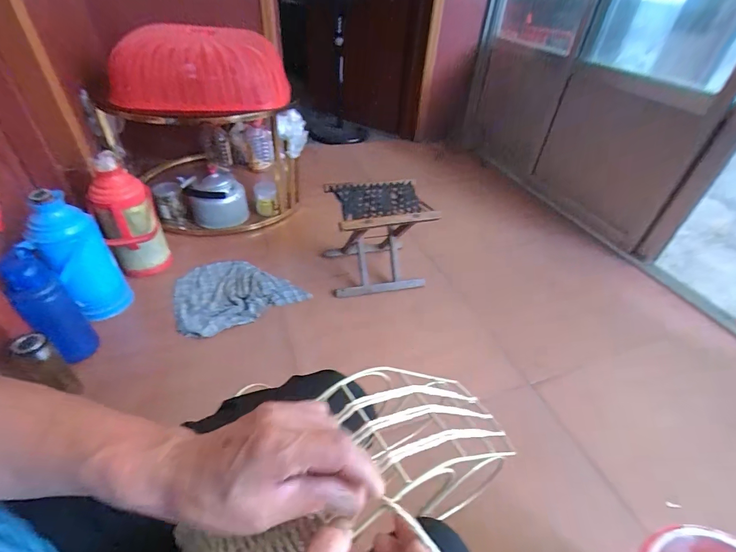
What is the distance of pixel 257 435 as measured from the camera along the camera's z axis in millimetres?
242

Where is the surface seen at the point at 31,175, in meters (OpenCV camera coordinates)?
(-0.958, -0.286, 1.022)

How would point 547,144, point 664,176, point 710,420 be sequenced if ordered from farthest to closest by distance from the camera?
point 547,144 > point 664,176 > point 710,420

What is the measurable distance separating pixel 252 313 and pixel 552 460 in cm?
87.6

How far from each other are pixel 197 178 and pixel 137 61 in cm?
38.5

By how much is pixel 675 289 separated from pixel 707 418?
20.25 inches

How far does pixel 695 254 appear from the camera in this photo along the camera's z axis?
5.888ft

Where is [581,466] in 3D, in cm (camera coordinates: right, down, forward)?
(47.4, 42.4, 79.8)

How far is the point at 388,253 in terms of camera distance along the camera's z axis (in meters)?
1.369

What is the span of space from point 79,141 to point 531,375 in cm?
149.0

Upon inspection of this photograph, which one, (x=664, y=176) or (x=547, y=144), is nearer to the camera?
(x=664, y=176)

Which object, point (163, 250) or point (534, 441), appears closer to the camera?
point (534, 441)

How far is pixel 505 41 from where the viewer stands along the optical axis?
6.811 ft

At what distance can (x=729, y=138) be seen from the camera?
114.9 centimetres

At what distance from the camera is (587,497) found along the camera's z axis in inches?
31.05

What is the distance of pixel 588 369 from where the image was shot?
1.071 metres

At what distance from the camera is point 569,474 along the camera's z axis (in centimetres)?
79.8

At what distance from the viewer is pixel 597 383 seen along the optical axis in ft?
3.457

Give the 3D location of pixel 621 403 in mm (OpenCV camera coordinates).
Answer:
(721, 363, 1021)

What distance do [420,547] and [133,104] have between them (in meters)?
1.331

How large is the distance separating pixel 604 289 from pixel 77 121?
1885 mm

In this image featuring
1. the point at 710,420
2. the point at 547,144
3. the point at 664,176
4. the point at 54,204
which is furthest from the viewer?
the point at 547,144

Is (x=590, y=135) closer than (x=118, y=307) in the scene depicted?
No
